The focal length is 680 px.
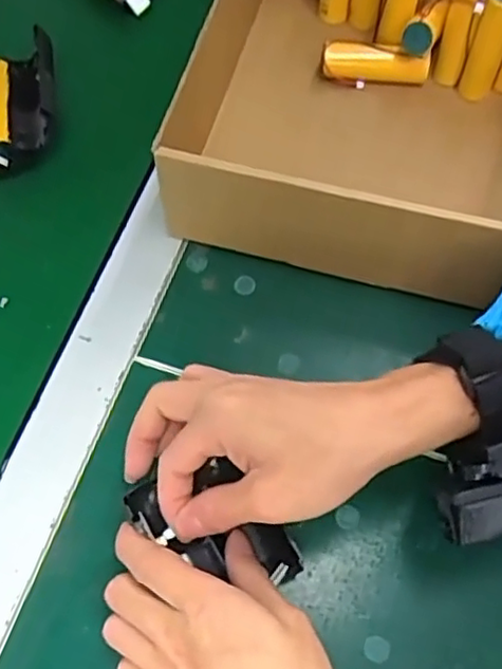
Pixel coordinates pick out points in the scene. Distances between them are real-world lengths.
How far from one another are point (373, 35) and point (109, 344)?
30.4 cm

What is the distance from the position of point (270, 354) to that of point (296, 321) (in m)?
0.027

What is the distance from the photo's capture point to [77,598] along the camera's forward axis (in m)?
0.344

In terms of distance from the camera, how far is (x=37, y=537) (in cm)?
35.2

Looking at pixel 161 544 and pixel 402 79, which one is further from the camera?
pixel 402 79

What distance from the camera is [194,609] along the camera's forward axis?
28.3 centimetres

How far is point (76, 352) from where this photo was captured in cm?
40.7

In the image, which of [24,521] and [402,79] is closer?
[24,521]

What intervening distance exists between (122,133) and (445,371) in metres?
0.384

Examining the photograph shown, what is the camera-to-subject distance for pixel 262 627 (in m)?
0.273

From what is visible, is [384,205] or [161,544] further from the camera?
[384,205]

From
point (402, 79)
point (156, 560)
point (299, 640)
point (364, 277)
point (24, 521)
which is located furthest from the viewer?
point (402, 79)

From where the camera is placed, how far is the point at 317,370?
40.0 centimetres

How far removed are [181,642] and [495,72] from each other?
0.414 meters

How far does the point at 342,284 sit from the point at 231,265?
2.78 inches

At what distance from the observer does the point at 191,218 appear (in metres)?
0.412

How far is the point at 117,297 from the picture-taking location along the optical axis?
428 mm

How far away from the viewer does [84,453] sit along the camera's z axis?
379 millimetres

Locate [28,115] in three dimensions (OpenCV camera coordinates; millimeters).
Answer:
(-150, -142, 476)

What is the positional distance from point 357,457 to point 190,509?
0.278ft

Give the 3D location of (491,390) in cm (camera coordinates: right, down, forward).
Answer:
(10.3, 2.6, 29.1)

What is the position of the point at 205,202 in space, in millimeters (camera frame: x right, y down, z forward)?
(-26, -72, 398)

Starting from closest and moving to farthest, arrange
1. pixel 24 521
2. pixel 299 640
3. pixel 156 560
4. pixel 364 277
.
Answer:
pixel 299 640
pixel 156 560
pixel 24 521
pixel 364 277
